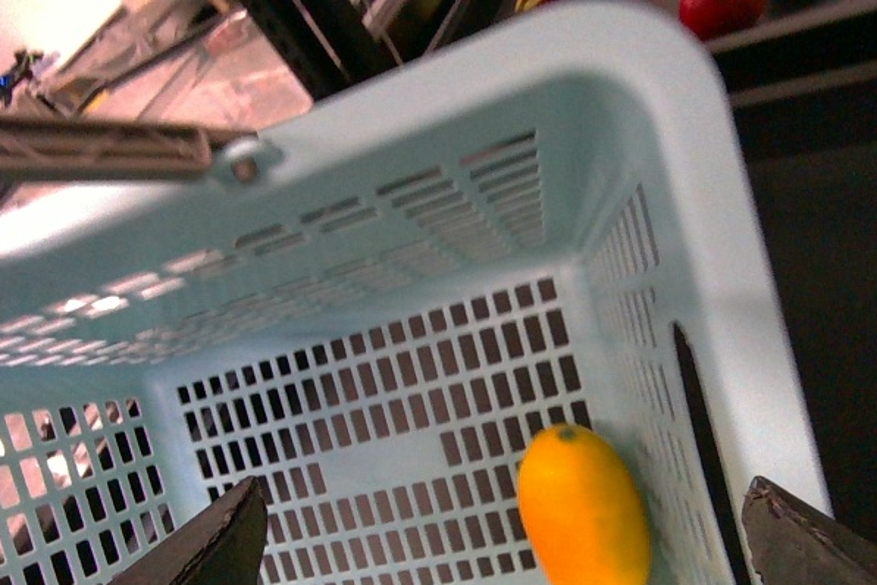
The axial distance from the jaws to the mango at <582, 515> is 14.6 cm.
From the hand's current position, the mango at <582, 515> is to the right.
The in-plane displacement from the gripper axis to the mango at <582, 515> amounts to 6.4 cm to the right and 15.1 cm down.
